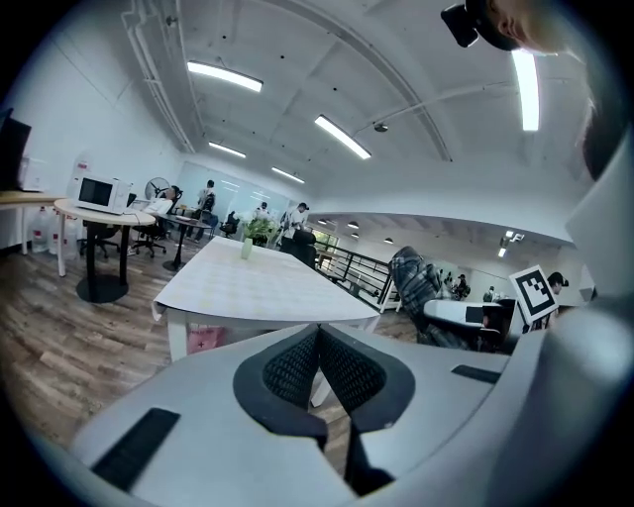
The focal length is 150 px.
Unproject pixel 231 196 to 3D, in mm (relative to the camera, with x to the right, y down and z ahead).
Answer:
(-3480, -2315, 5465)

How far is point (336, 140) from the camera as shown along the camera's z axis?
3.725 metres

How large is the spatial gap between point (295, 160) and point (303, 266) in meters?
6.079

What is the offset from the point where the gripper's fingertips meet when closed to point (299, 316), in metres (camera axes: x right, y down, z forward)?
(-0.062, 0.156, 0.358)

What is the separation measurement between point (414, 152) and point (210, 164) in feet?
22.825

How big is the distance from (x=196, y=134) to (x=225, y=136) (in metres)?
1.115

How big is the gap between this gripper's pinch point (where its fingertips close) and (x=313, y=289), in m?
0.670

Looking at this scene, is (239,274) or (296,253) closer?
(239,274)

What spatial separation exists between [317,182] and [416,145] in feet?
16.467

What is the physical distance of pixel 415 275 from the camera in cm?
19.5

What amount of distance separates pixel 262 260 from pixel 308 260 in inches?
39.65

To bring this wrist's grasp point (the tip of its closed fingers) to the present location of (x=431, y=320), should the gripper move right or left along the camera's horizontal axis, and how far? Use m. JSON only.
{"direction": "right", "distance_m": 0.129}

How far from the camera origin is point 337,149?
13.606ft

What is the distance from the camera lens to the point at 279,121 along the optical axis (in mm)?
3449

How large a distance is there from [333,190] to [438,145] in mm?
4285

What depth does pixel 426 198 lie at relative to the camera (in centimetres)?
293.5

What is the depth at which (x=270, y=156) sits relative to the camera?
5.690m

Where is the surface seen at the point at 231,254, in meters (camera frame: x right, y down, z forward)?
(-0.538, 0.014, 0.877)

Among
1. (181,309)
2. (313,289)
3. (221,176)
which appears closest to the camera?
(181,309)

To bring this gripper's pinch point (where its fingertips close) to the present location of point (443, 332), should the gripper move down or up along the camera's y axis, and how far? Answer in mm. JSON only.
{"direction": "down", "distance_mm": 37}

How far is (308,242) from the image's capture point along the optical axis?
78.21 inches

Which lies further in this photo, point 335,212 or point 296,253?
point 335,212

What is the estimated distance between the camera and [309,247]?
200.8 cm

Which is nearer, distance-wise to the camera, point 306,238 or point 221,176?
point 306,238

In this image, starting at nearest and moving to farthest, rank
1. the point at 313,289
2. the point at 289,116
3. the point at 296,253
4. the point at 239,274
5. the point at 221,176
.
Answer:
1. the point at 239,274
2. the point at 313,289
3. the point at 296,253
4. the point at 289,116
5. the point at 221,176

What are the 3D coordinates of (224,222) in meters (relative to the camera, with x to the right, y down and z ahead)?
(-3.770, -1.257, 5.541)

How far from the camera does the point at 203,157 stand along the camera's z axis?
14.850 ft
